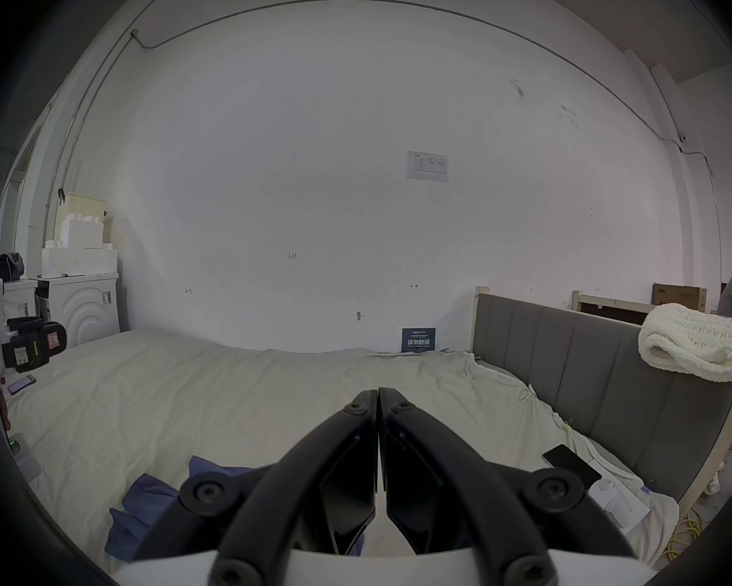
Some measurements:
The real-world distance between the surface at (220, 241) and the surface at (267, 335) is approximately 55.8 cm.
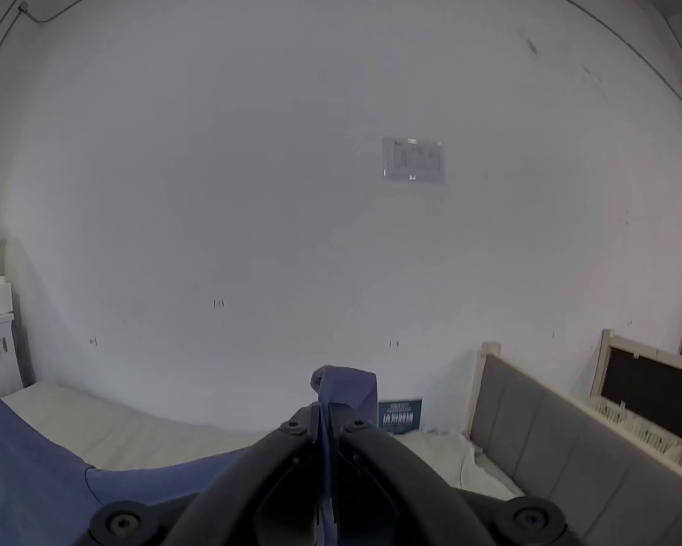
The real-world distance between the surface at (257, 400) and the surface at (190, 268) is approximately 52.8 cm.
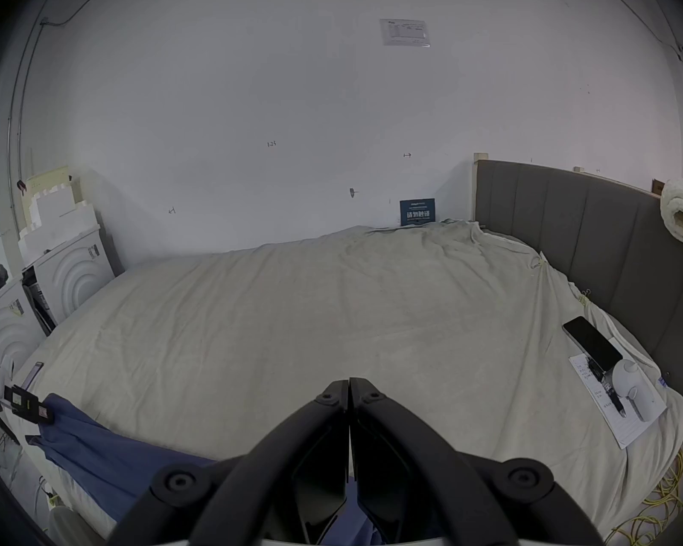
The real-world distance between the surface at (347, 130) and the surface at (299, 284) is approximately 73.5 cm.
